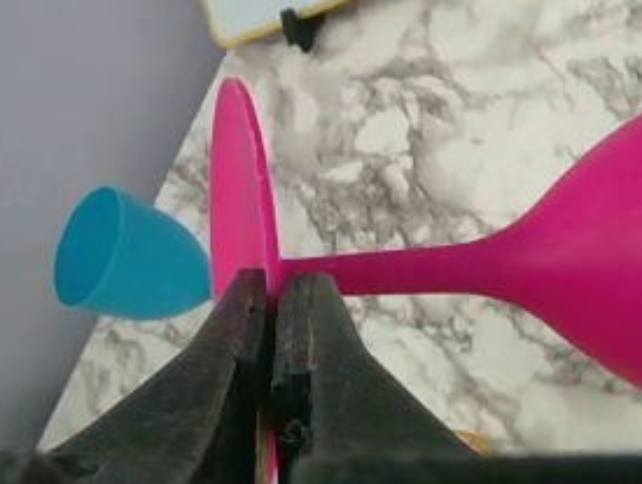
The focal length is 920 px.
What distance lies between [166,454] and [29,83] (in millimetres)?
810

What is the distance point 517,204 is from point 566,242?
406mm

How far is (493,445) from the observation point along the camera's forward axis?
533mm

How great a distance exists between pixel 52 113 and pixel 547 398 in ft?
1.787

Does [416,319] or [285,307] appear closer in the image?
[285,307]

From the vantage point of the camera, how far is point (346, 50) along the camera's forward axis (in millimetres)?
743

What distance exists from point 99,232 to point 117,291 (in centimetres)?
6.7

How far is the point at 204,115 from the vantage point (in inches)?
34.57

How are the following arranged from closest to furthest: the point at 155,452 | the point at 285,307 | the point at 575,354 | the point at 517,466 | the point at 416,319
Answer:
the point at 517,466, the point at 155,452, the point at 285,307, the point at 575,354, the point at 416,319

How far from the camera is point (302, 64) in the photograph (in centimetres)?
78.5

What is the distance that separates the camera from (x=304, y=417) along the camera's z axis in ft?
0.293

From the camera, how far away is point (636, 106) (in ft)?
1.732

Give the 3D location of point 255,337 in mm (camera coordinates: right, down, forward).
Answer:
(-8, 11, 112)

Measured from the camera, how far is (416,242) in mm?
625

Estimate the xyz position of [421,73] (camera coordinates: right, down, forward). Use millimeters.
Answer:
(74, -124, 671)

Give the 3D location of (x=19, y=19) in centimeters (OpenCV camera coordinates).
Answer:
(-26.9, -19.8, 80.7)

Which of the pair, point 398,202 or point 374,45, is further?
point 374,45

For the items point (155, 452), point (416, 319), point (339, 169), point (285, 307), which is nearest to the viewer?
point (155, 452)

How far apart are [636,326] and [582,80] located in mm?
417

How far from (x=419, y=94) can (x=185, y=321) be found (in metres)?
0.286

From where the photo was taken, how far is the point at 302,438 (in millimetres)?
85

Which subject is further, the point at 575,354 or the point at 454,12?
the point at 454,12

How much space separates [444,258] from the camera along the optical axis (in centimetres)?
17.6
